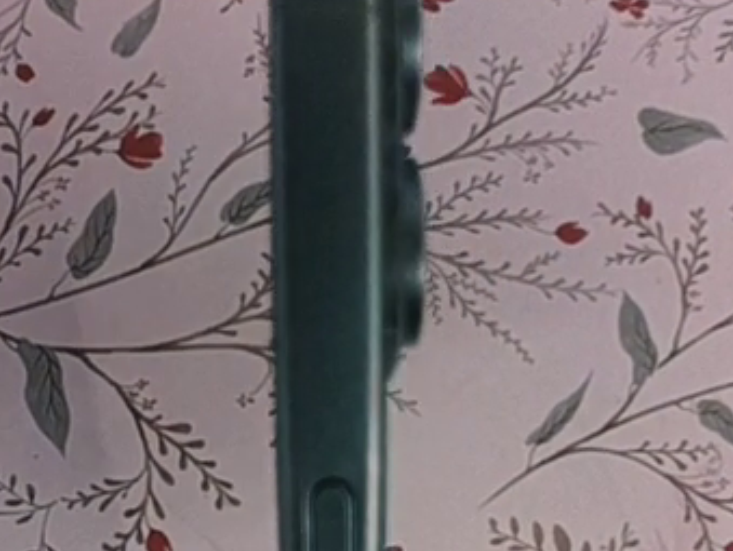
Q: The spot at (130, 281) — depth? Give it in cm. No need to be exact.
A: 23 cm or so.
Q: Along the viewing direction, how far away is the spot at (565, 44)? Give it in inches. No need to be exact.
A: I'd say 10 in.
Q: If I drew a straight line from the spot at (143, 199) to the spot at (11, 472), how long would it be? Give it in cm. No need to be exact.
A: Roughly 10 cm.
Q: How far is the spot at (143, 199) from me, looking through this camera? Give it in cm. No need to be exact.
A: That's 24 cm.
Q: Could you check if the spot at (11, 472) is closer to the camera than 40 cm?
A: Yes.
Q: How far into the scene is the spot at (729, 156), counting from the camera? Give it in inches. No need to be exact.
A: Roughly 9 in from the viewpoint.
